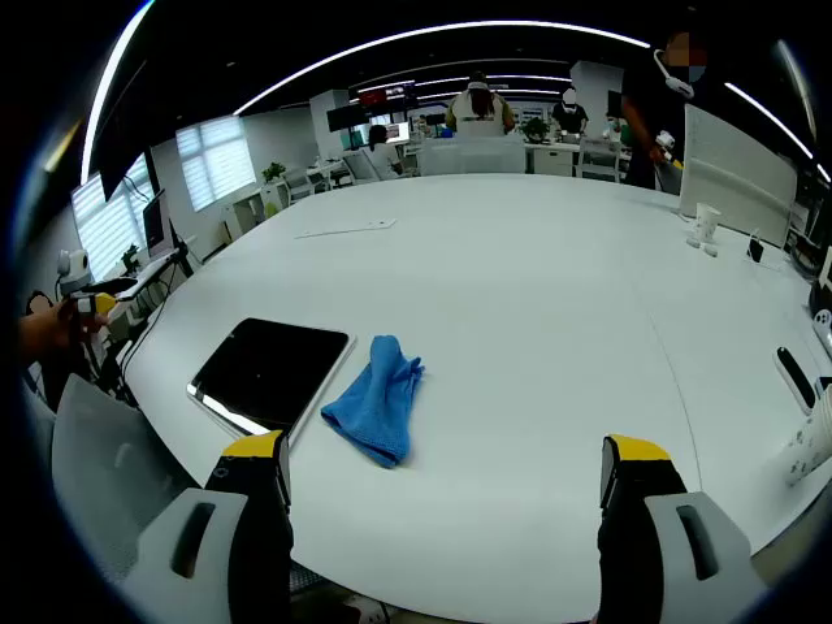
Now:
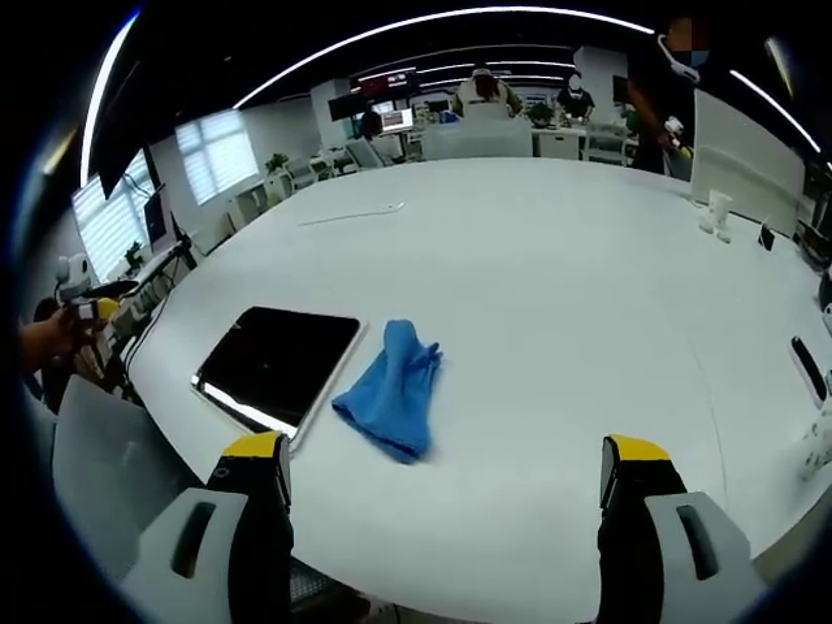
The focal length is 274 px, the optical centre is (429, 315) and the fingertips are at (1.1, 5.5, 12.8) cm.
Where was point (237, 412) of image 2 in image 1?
[229, 420]
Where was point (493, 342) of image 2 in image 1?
[474, 356]
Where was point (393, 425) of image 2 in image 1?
[376, 433]
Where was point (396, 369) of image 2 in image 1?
[380, 381]
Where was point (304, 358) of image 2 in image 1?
[296, 369]
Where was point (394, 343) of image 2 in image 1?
[379, 357]
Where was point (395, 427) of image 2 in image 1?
[378, 434]
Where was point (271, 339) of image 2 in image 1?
[264, 350]
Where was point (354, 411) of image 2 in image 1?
[341, 419]
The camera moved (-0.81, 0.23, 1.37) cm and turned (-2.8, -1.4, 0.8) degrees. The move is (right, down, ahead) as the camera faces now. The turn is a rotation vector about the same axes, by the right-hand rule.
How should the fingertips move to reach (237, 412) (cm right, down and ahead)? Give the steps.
In image 1: (229, 420)
Lens distortion: too large to triangulate
Depth by eye ≈ 21.2 cm
Right of the camera ≈ -19.4 cm
Down from the camera ≈ 9.8 cm
From the fingertips = (right, down, depth) − fingertips = (-19.4, 9.8, 21.2) − (1.1, 5.5, 12.8) = (-20.5, 4.3, 8.4) cm
If I closed now, would that point be between the fingertips? no
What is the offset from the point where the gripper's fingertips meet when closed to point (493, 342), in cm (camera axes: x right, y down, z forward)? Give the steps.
In image 1: (474, 356)
Lens distortion: small
Without the rotation = (474, 356) rotated by (2.8, 1.4, -0.8) degrees = (481, 342)
Parallax in x = 481 − 493 = -12 px
Pixels from centre = 481 − 429 = 52 px
Depth = (focal length × move right − pixels from centre × move ahead) ÷ parallax = (274 × (-0.81) − 52 × 1.37) ÷ (-12) = (-221.94 − 71.24) ÷ (-12) = -293.18 ÷ (-12) = 24.4 cm
Right of the camera = (x − centre x) × depth ÷ focal length = (493 − 429) × 24.4 ÷ 274 = 5.7 cm
Down from the camera = (y − centre y) × depth ÷ focal length = (342 − 315) × 24.4 ÷ 274 = 2.4 cm
From the fingertips = (right, down, depth) − fingertips = (5.7, 2.4, 24.4) − (1.1, 5.5, 12.8) = (4.6, -3.1, 11.6) cm
If I closed now, would that point be between the fingertips? no
